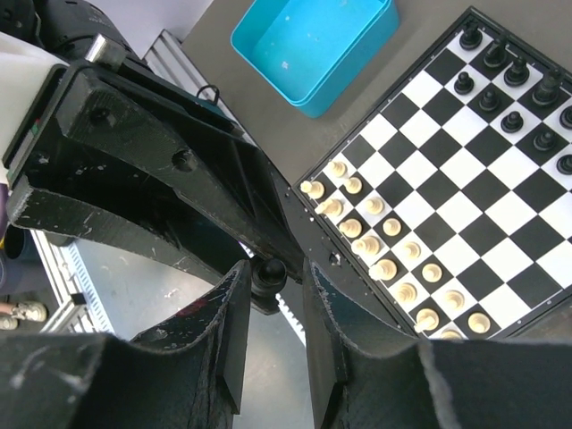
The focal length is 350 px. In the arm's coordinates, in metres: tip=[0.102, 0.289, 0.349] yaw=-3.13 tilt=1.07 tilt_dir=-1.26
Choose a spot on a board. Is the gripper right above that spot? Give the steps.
Board: at (481, 198)
Going straight down, the gripper lands at: (291, 264)
Gap right in the picture ≈ 0.092 m
Gap up in the picture ≈ 0.073 m
Picture right, in the arm's axes = (cos(yaw), sin(yaw)) = (cos(-3.13), sin(-3.13)) = (-1.000, -0.012)
Picture up, in the arm's axes = (-sin(yaw), cos(yaw)) = (0.012, -1.000)
Move = gap right × picture right + gap up × picture up = 0.092 × (-1.000, -0.012) + 0.073 × (0.012, -1.000) = (-0.091, -0.074) m
Target = tip + move = (0.102, 0.289) + (-0.091, -0.074) = (0.011, 0.215) m
Distance to move = √((-0.091)² + (-0.074)²) = 0.117 m
Lined up (within 0.02 m)? 0.117 ≥ 0.02, so no
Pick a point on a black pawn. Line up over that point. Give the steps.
Black pawn: at (517, 75)
Going straight down, the gripper lands at: (291, 264)
Gap right in the picture ≈ 0.132 m
Gap up in the picture ≈ 0.201 m
Picture right, in the arm's axes = (cos(yaw), sin(yaw)) = (cos(-3.13), sin(-3.13)) = (-1.000, -0.012)
Picture up, in the arm's axes = (-sin(yaw), cos(yaw)) = (0.012, -1.000)
Move = gap right × picture right + gap up × picture up = 0.132 × (-1.000, -0.012) + 0.201 × (0.012, -1.000) = (-0.130, -0.203) m
Target = tip + move = (0.102, 0.289) + (-0.130, -0.203) = (-0.028, 0.086) m
Distance to move = √((-0.130)² + (-0.203)²) = 0.241 m
Lined up before moving (within 0.02 m)? 0.241 ≥ 0.02, so no
